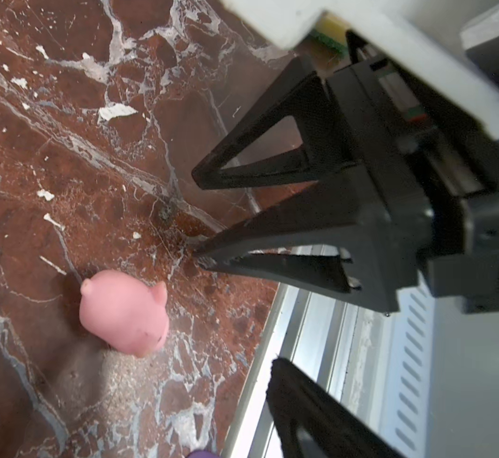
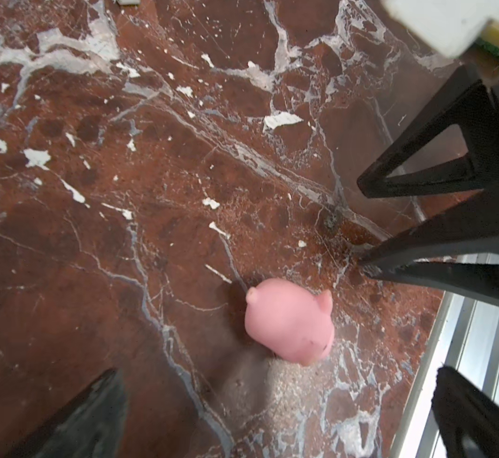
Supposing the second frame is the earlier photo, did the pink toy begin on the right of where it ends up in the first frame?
Yes

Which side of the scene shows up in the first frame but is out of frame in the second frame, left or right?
Right

